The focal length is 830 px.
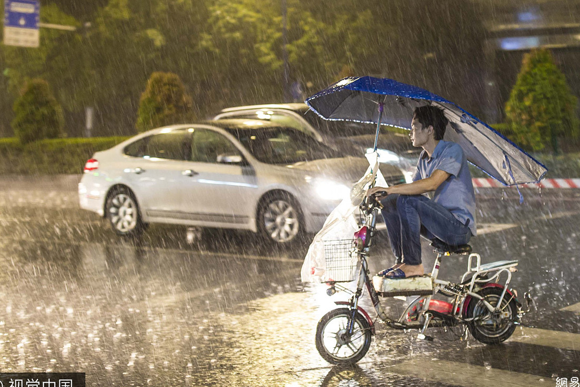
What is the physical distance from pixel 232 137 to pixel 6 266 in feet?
10.9

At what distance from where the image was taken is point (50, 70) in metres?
39.7

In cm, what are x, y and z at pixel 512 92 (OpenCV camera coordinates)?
(585, -267, 2184)

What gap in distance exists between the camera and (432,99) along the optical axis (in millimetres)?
5599

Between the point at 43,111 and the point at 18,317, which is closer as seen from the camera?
the point at 18,317

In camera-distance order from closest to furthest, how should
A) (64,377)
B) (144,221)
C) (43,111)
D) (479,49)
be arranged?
1. (64,377)
2. (144,221)
3. (43,111)
4. (479,49)

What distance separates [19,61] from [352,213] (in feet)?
125

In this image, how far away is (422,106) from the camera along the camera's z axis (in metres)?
5.87

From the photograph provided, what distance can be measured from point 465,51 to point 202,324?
3240cm

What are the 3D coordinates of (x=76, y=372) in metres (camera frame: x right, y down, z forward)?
(-1.39, 1.16, 5.41)

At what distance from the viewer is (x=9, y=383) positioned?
17.0 ft

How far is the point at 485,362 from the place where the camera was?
18.1 feet

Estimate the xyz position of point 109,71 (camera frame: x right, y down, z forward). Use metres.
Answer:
(-8.10, -5.45, 37.37)

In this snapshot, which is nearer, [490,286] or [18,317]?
[490,286]

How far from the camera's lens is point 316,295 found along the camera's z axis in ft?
25.4

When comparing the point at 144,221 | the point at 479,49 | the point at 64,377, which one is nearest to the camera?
the point at 64,377

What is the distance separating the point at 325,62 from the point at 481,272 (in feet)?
91.2

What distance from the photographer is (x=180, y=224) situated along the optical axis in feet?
41.1

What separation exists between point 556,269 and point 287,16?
2582 centimetres

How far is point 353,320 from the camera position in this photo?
543cm

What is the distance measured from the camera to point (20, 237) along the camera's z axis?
11.8m

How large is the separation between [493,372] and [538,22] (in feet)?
102

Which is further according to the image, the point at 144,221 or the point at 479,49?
the point at 479,49
